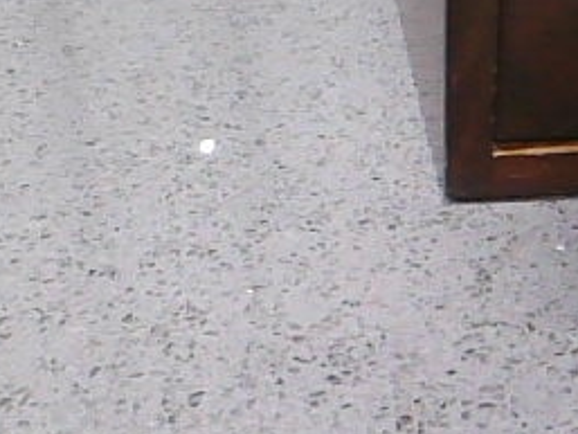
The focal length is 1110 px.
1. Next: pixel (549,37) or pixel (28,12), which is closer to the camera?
pixel (549,37)
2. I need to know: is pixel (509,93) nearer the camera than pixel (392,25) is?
yes
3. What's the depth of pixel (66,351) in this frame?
0.244 m
